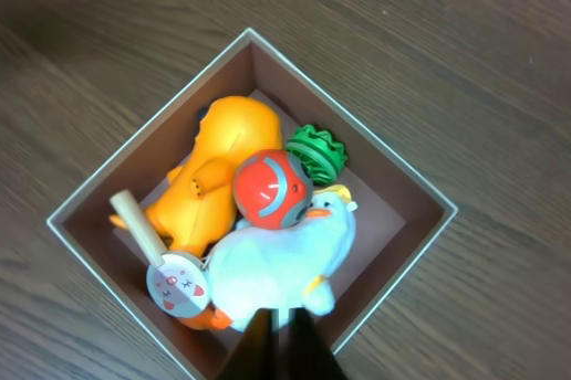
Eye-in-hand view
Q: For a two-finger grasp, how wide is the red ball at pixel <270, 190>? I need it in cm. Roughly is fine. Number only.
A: 5
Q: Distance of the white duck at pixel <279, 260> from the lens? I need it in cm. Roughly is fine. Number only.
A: 24
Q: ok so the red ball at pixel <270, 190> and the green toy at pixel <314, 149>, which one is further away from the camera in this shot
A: green toy
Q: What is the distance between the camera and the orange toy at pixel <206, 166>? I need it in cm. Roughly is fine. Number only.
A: 25
